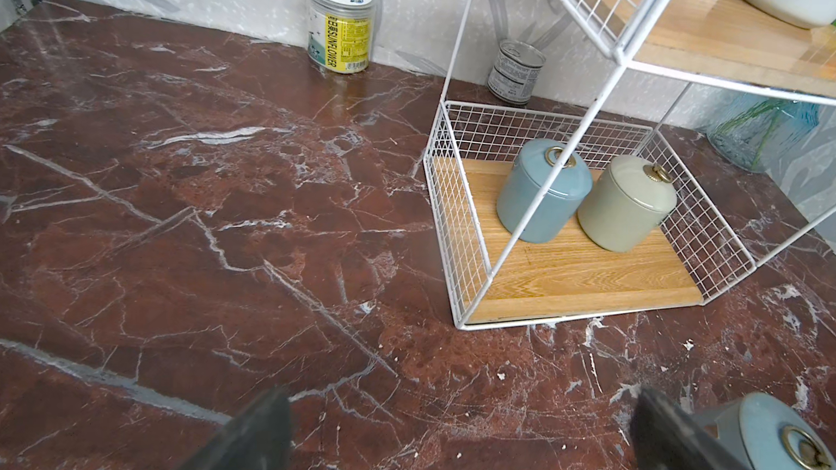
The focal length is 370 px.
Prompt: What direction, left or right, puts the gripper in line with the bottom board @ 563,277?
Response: right

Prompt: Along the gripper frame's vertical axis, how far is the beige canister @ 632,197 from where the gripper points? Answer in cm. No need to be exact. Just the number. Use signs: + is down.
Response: 7

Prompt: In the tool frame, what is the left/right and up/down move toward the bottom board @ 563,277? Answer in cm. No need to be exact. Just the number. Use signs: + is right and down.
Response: [10, 15]

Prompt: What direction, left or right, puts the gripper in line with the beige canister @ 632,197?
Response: right

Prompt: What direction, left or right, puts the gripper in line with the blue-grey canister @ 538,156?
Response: right

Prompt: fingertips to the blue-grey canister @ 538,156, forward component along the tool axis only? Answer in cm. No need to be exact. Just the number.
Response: 26

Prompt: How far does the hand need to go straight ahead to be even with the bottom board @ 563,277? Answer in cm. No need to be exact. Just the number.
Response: 24

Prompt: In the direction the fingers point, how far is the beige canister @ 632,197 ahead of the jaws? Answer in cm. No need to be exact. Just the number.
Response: 26

